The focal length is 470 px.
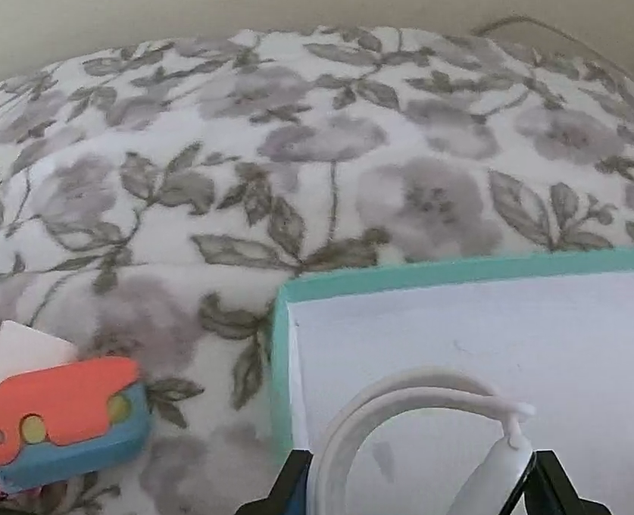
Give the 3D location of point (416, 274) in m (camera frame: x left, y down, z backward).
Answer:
(-0.038, 0.006, -0.177)

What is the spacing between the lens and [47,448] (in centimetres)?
14.0

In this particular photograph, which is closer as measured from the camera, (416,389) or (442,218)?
(416,389)

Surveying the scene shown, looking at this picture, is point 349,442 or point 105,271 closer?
point 349,442

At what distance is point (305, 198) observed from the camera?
238mm

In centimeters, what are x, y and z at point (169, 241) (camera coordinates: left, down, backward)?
(7.7, -1.0, -23.3)

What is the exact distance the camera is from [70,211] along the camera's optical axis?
0.832 feet

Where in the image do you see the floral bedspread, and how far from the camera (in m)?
[345, 186], 0.239 m

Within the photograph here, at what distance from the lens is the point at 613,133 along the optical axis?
0.881 feet

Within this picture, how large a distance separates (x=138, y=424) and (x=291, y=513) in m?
0.101

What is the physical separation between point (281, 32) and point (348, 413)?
33.4cm

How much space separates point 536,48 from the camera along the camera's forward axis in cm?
34.3

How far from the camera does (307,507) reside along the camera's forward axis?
0.328ft

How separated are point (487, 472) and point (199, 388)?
0.133 m

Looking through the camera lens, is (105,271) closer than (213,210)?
Yes

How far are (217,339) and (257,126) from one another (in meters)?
0.141

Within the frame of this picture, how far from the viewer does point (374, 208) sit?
231 millimetres

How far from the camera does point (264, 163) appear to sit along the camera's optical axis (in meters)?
0.254
